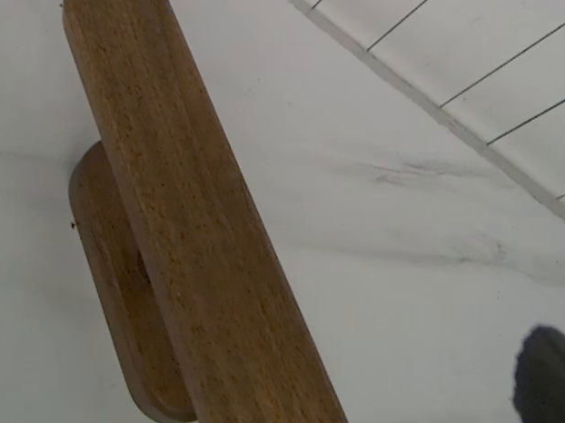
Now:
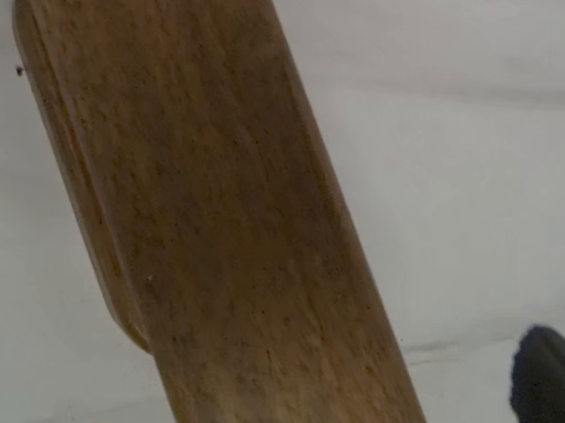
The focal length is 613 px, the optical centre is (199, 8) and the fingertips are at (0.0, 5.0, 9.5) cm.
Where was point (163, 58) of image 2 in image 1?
[181, 179]
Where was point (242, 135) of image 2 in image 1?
[223, 218]
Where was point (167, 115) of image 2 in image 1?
[184, 207]
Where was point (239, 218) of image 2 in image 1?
[223, 260]
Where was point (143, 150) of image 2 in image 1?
[173, 225]
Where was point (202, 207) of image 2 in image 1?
[203, 255]
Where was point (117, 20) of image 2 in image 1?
[159, 160]
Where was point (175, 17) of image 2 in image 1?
[186, 159]
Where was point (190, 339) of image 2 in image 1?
[214, 363]
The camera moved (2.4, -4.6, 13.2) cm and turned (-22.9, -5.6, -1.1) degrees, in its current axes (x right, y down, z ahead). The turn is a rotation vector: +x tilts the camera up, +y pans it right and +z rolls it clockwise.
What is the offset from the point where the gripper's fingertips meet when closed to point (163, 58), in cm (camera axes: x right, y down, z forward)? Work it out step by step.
Same point in image 1: (181, 179)
Lens distortion: small, but non-square pixels can throw off triangulation
Depth ≈ 12.9 cm
Right of the camera = (x − centre x) × depth ÷ focal length = (163 − 199) × 12.9 ÷ 613 = -0.8 cm
Down from the camera = (y − centre y) × depth ÷ focal length = (58 − 8) × 12.9 ÷ 613 = 1.1 cm
Offset = (right, down, depth) − fingertips = (-0.8, 1.1, 12.9) − (0.0, 5.0, 9.5) = (-0.8, -3.9, 3.4) cm
Would closing now pinch that exact spot? no
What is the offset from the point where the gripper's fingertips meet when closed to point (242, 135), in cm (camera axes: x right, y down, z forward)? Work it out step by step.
Same point in image 1: (223, 218)
Lens distortion: small, but non-square pixels can throw off triangulation
Depth ≈ 13.0 cm
Right of the camera ≈ 0.9 cm
Down from the camera ≈ 2.5 cm
Offset = (right, down, depth) − fingertips = (0.9, 2.5, 13.0) − (0.0, 5.0, 9.5) = (0.9, -2.5, 3.5) cm
Would closing now pinch that exact spot? no
